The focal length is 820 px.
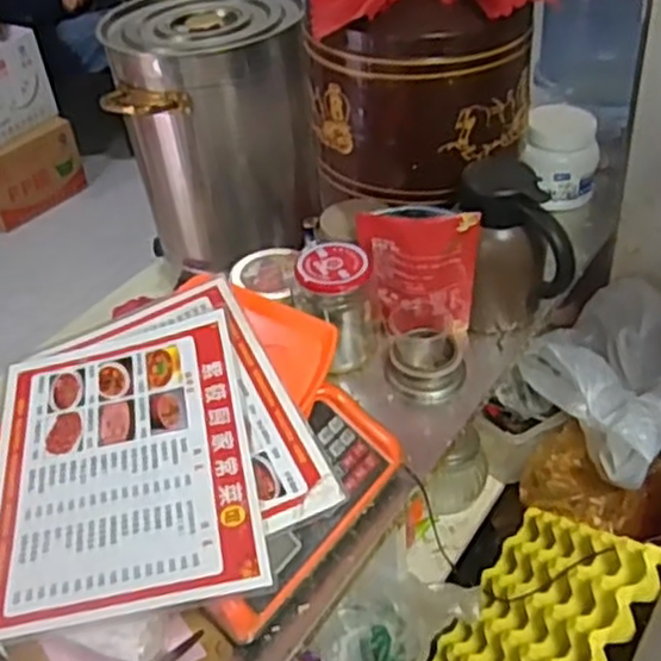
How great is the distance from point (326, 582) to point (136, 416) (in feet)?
0.741

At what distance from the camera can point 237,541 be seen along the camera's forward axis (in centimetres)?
62.2

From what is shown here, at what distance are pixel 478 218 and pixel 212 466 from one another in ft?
1.310

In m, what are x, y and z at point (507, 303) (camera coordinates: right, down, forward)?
(0.211, -0.033, 0.973)

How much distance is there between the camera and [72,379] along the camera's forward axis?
0.769 metres

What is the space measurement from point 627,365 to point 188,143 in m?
0.832

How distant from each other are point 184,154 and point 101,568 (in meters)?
0.988

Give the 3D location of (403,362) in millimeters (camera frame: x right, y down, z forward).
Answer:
(81, 36, 916)

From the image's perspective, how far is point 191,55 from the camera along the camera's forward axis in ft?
4.441

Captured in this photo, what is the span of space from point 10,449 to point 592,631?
57.8 cm

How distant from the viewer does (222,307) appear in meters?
0.803

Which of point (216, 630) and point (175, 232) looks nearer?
point (216, 630)

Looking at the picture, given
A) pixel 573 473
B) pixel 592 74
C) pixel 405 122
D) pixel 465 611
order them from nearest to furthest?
1. pixel 465 611
2. pixel 405 122
3. pixel 573 473
4. pixel 592 74

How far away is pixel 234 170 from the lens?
58.02 inches

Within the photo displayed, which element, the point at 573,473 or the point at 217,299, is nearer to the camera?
the point at 217,299

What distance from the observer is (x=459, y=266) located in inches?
35.76

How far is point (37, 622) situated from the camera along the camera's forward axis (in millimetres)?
596

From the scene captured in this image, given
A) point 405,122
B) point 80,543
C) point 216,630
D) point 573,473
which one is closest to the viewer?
point 80,543

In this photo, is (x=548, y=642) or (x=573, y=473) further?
(x=573, y=473)

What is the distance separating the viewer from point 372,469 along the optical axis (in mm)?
785

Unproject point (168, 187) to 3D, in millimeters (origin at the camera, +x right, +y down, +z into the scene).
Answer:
(-301, -266, 1522)

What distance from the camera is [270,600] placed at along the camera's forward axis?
2.248 ft

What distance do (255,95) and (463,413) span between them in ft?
2.539
